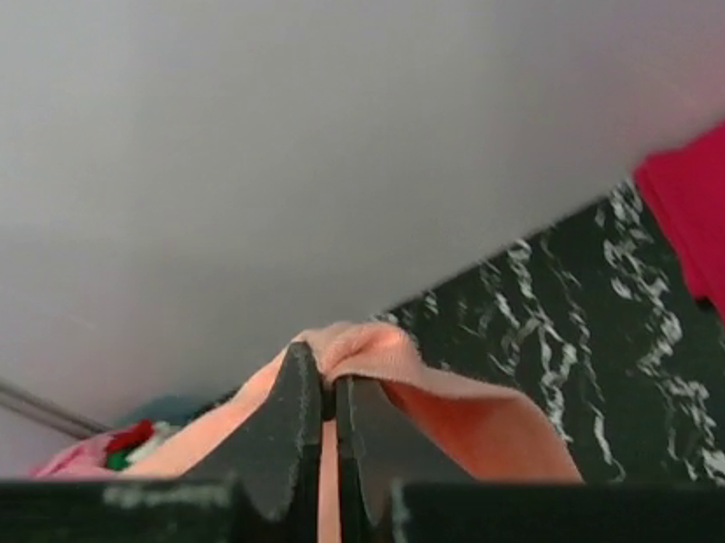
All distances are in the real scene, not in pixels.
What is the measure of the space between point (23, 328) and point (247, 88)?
0.52 metres

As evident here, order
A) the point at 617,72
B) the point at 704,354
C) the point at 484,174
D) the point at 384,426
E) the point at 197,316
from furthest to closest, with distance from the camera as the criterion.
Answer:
the point at 197,316
the point at 484,174
the point at 617,72
the point at 704,354
the point at 384,426

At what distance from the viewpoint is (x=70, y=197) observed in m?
0.77

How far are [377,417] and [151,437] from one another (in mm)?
997

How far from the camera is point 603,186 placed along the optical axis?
81.4cm

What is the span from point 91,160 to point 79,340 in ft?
1.13

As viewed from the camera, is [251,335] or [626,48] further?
[251,335]

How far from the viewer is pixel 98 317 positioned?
0.93 m

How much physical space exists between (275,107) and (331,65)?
2.90 inches

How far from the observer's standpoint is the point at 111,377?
1045 mm

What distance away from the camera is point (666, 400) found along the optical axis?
2.144ft

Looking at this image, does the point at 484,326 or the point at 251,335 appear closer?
the point at 484,326

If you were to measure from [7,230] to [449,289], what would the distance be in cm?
55.0

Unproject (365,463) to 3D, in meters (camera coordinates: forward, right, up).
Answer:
(0.083, 0.000, -0.023)

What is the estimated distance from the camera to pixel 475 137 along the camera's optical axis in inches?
29.30

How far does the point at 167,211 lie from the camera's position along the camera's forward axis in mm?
792

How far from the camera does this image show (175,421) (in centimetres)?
105.4

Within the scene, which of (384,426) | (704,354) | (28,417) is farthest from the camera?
(28,417)

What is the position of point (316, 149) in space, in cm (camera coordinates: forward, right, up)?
(74.0, -5.1, 13.1)

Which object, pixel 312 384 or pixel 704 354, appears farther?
pixel 704 354

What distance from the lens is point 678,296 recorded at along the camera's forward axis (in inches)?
27.50

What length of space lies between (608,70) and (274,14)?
336 mm

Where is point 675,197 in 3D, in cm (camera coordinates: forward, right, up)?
(72.8, 32.8, 7.8)
